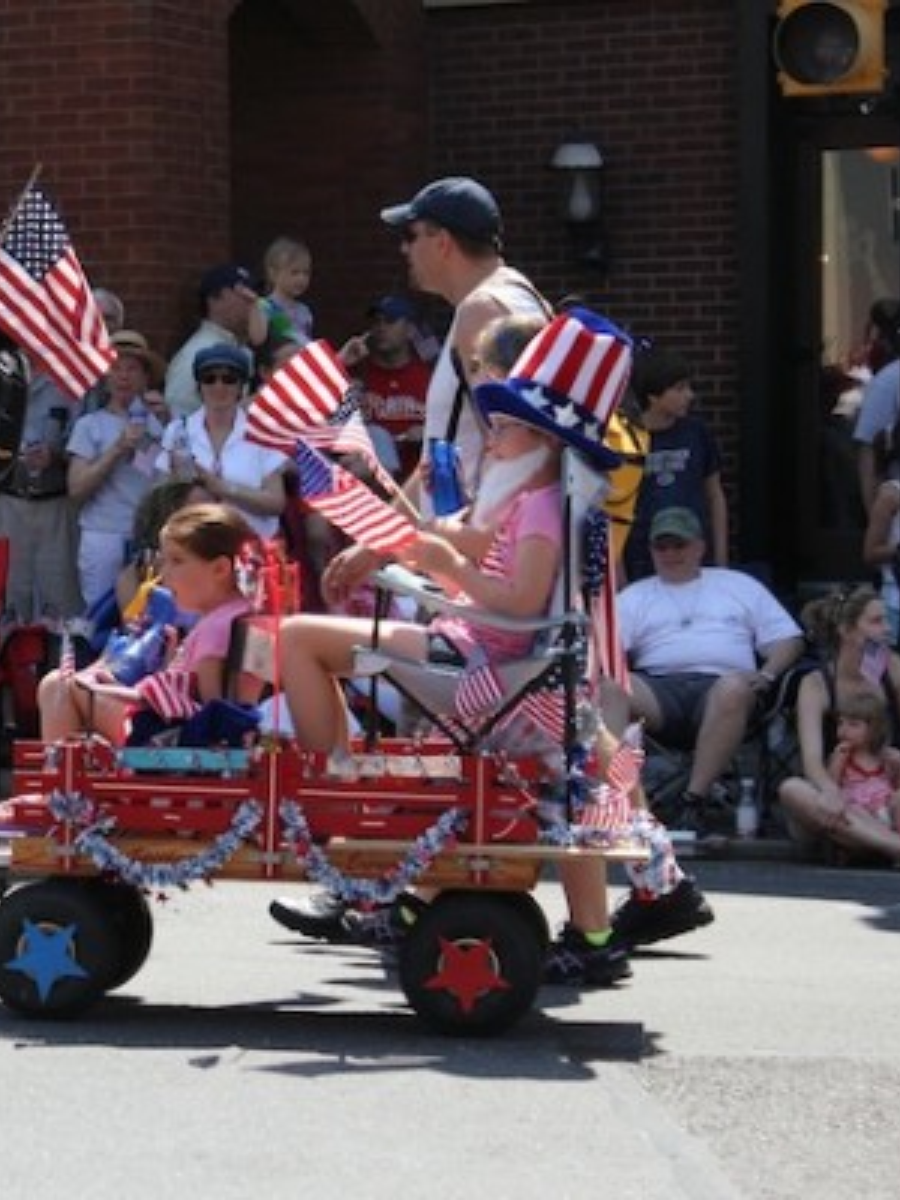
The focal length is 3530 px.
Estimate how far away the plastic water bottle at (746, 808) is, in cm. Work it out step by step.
Edge pixels: (747, 777), (746, 839)
True size: about 22.4 cm
Size in pixels = sqrt((747 - 746)^2 + (839 - 777)^2) = 62 px
Distance = focal length * true size / size in pixels = 3530 * 22.4 / 62 = 1275.4 cm
